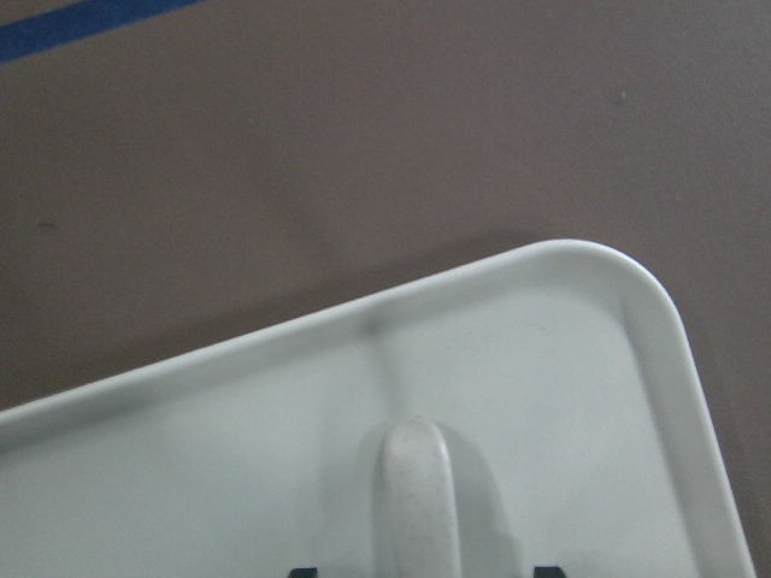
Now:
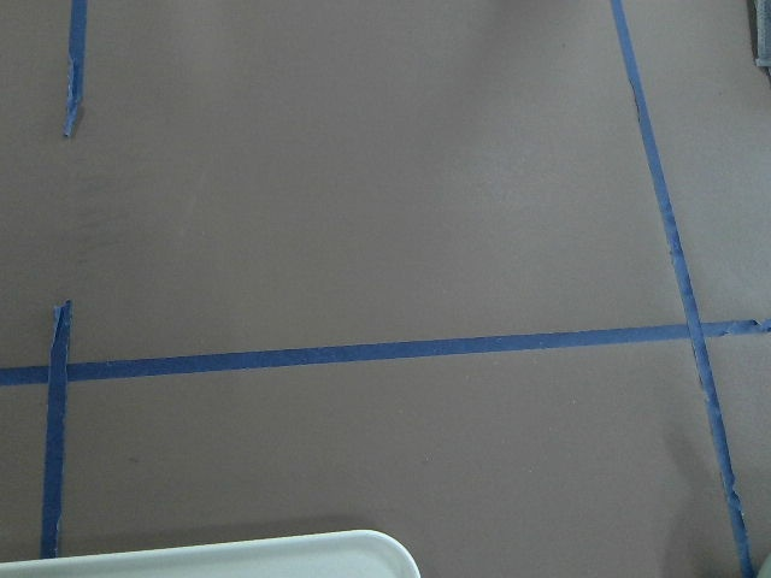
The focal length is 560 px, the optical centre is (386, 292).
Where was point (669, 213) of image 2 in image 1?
out of view
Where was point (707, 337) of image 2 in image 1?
out of view
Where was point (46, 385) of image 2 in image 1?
out of view
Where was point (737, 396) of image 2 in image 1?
out of view
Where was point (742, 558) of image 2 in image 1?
out of view
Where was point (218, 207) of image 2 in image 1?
out of view
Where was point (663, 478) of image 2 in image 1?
out of view
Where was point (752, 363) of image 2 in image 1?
out of view
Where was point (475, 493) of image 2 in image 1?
[731, 145]
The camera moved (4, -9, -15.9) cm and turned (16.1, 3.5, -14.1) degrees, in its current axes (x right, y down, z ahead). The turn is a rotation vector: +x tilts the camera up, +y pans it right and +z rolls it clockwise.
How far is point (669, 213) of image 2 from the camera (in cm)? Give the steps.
Same point in image 1: out of view, so can't triangulate
Depth ≈ 40.5 cm
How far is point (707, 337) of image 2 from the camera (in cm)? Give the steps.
Same point in image 1: out of view, so can't triangulate
Depth ≈ 38.5 cm
